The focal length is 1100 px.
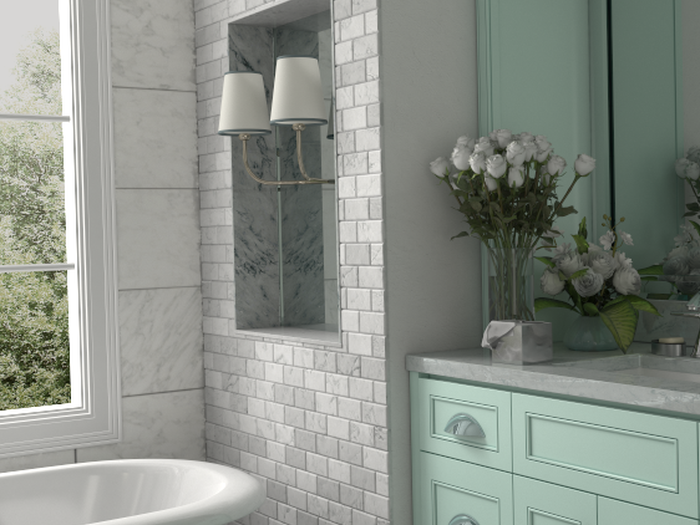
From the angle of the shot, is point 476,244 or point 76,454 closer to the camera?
point 476,244

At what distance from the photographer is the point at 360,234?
325 centimetres

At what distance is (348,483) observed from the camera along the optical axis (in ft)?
11.0

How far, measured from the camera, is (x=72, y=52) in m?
3.91

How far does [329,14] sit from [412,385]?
4.31 feet

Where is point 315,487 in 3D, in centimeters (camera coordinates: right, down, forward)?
(-11, 72, 352)

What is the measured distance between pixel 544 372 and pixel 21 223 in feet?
22.8

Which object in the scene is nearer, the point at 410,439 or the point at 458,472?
the point at 458,472

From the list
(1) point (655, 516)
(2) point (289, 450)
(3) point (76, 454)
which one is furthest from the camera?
(3) point (76, 454)

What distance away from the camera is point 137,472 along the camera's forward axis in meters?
3.65

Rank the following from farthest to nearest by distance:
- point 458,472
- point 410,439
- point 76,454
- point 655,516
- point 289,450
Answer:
point 76,454 > point 289,450 > point 410,439 > point 458,472 > point 655,516

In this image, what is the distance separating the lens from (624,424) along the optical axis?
2.50 metres

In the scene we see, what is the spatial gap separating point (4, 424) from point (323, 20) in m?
1.75

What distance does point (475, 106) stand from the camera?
3.34 metres

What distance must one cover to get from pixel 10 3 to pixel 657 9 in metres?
6.75

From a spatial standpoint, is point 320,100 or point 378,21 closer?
point 378,21

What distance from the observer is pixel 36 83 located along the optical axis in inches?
353

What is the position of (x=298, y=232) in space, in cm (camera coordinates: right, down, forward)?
(-18, -11, 392)

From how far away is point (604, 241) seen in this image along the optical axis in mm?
3159

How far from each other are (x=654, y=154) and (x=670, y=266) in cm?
34

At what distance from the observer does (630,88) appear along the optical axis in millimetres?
3394

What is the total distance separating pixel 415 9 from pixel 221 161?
1094mm

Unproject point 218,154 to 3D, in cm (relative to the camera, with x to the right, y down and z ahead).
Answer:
(-48, -39, 402)
